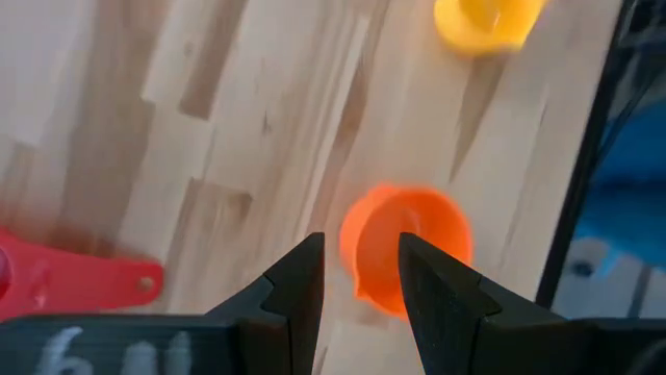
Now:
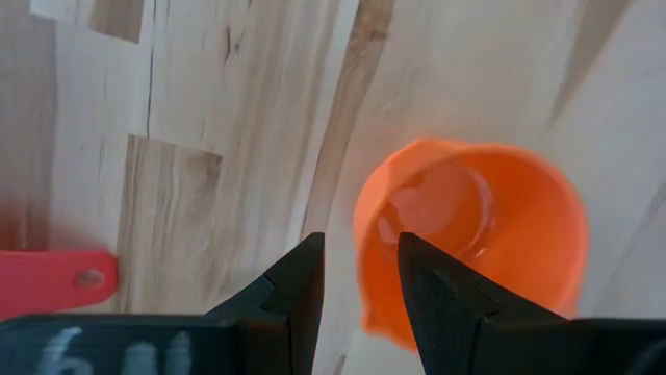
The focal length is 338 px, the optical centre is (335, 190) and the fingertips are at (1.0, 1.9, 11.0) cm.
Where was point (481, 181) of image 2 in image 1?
[416, 214]
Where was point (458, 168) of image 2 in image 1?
[403, 206]
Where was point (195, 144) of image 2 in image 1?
[236, 186]
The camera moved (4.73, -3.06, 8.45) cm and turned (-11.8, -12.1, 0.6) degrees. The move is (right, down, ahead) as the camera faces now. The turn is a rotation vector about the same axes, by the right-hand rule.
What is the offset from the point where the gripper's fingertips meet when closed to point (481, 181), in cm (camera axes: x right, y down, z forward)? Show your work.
In image 1: (416, 214)
Lens distortion: small
Corrected for the turn = (416, 214) rotated by (11.8, 12.1, -0.6) degrees = (498, 142)
Disparity in y = 142 - 181 = -39 px
Pixels from centre = 142 - 190 = -48 px
Depth = (focal length · move down - pixels from centre · move ahead) / disparity = (338 · (-3.06) - (-48) · 8.45) / (-39) = (-1034.28 - (-405.6)) / (-39) = -628.68 / (-39) = 16.1 cm
Right of the camera = (x - centre x) · depth / focal length = (481 - 335) · 16.1 / 338 = 7.0 cm
Down from the camera = (y - centre y) · depth / focal length = (181 - 190) · 16.1 / 338 = -0.4 cm
From the fingertips = (right, down, depth) - fingertips = (7.0, -0.4, 16.1) - (1.0, 1.9, 11.0) = (6.0, -2.3, 5.1) cm
Between the fingers? no
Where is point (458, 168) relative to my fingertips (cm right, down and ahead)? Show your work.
In image 1: (403, 206)
Lens distortion: small
Corrected for the turn = (403, 206) rotated by (11.8, 12.1, -0.6) degrees = (483, 133)
Disparity in y = 133 - 168 = -35 px
Pixels from centre = 133 - 190 = -57 px
Depth = (focal length · move down - pixels from centre · move ahead) / disparity = (338 · (-3.06) - (-57) · 8.45) / (-35) = (-1034.28 - (-481.65)) / (-35) = -552.63 / (-35) = 15.8 cm
Right of the camera = (x - centre x) · depth / focal length = (458 - 335) · 15.8 / 338 = 5.7 cm
Down from the camera = (y - centre y) · depth / focal length = (168 - 190) · 15.8 / 338 = -1.0 cm
From the fingertips = (right, down, depth) - fingertips = (5.7, -1.0, 15.8) - (1.0, 1.9, 11.0) = (4.7, -2.9, 4.8) cm
Between the fingers? no
